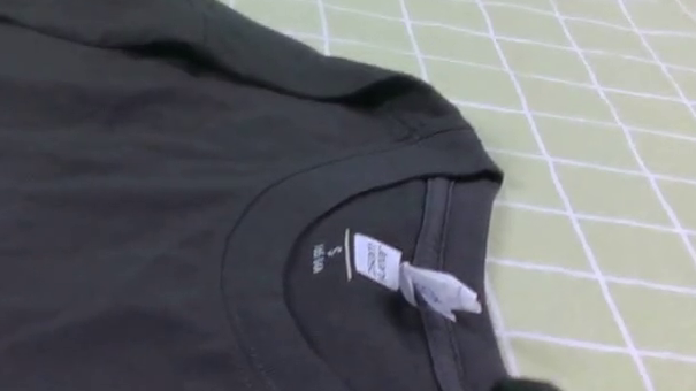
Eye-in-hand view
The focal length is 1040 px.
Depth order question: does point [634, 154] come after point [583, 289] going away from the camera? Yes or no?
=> yes
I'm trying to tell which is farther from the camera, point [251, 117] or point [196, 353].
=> point [251, 117]
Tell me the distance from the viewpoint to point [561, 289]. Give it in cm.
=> approx. 40.1 cm
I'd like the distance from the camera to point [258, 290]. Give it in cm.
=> approx. 35.6 cm
